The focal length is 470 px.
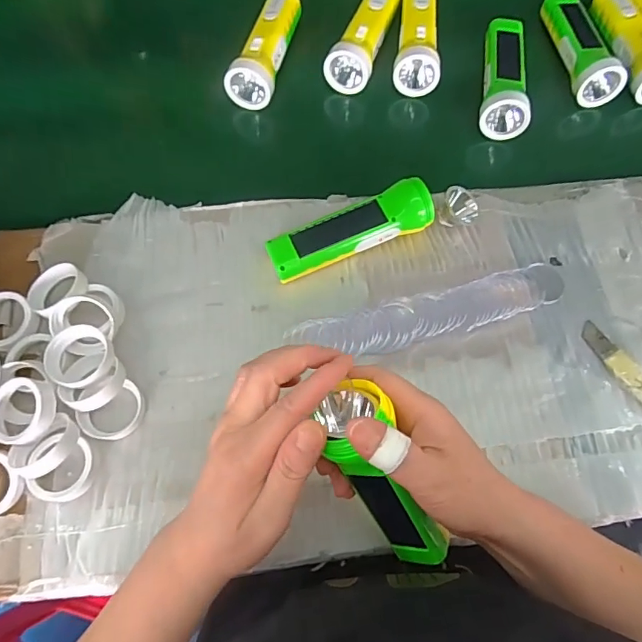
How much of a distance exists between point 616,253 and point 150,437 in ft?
1.566

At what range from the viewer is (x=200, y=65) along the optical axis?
2.471ft

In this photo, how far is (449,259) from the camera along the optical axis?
0.467 meters

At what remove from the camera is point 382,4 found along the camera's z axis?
1.752 feet

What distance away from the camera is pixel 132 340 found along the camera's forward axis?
436 millimetres

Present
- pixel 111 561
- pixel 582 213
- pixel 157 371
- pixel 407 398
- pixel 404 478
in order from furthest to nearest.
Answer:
pixel 582 213 > pixel 157 371 > pixel 111 561 > pixel 407 398 > pixel 404 478

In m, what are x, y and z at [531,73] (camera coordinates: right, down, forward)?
(0.249, -0.293, 0.559)

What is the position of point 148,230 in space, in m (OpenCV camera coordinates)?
(-0.170, -0.089, 0.474)

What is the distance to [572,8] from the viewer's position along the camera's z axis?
0.534 m

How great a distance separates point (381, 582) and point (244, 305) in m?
0.260

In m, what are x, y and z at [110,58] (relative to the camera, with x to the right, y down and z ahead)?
(-0.320, -0.398, 0.731)

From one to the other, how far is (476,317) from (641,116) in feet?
1.117

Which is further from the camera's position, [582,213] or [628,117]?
[628,117]

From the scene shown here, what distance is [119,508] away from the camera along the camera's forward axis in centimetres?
38.1

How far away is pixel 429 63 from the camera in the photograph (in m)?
0.515

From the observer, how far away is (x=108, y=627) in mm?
280

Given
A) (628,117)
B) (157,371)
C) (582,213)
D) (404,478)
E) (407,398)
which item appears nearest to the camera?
(404,478)

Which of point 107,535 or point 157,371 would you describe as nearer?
point 107,535

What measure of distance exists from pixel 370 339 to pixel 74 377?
0.855ft

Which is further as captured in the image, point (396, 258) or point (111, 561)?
point (396, 258)

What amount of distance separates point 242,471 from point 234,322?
0.676 ft

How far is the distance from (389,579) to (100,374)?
280mm

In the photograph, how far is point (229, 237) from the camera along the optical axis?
47.6 cm
